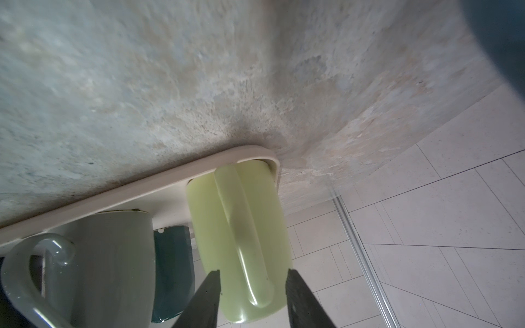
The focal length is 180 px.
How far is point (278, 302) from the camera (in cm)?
12.6
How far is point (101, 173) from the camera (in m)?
0.113
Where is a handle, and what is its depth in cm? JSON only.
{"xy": [232, 195], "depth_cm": 10.4}
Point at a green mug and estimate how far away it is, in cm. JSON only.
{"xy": [238, 217], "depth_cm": 10.3}
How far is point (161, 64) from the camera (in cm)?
6.8
